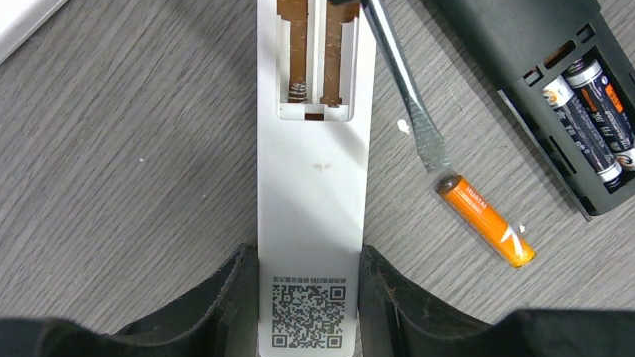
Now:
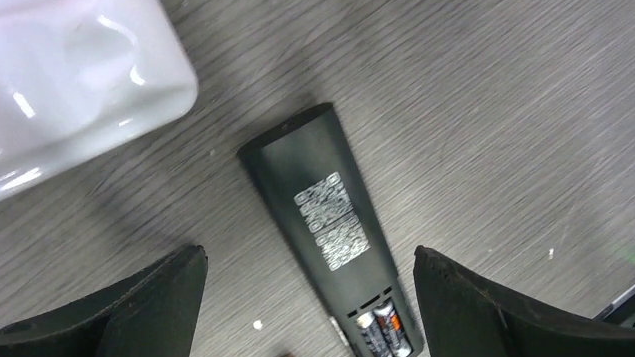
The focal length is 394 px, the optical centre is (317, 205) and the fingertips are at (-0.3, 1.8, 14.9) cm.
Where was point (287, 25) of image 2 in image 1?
out of view
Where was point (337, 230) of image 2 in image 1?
out of view
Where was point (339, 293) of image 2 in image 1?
[505, 36]
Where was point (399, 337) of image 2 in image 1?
[627, 127]
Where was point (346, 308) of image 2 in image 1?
[521, 65]
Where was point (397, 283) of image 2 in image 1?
[601, 22]
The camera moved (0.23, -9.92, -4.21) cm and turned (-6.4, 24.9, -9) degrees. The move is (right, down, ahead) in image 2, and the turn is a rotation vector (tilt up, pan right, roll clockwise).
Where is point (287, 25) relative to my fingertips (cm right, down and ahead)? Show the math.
Match in image 1: out of view, so can't triangulate
Depth by eye ≈ 13.5 cm
Right of the camera = (x − centre x) × depth / focal length = (287 − 317) × 13.5 / 394 = -1.0 cm
Down from the camera = (y − centre y) × depth / focal length = (25 − 205) × 13.5 / 394 = -6.2 cm
From the fingertips = (right, down, depth) − fingertips = (-1.0, -6.2, 13.5) − (-0.3, 1.8, 14.9) = (-0.7, -8.0, -1.4) cm
Between the fingers? no
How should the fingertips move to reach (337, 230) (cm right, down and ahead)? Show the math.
Match in image 1: out of view, so can't triangulate
Depth by eye ≈ 16.0 cm
Right of the camera = (x − centre x) × depth / focal length = (337 − 317) × 16.0 / 394 = 0.8 cm
Down from the camera = (y − centre y) × depth / focal length = (230 − 205) × 16.0 / 394 = 1.0 cm
From the fingertips = (right, down, depth) − fingertips = (0.8, 1.0, 16.0) − (-0.3, 1.8, 14.9) = (1.1, -0.8, 1.1) cm
Between the fingers? maybe
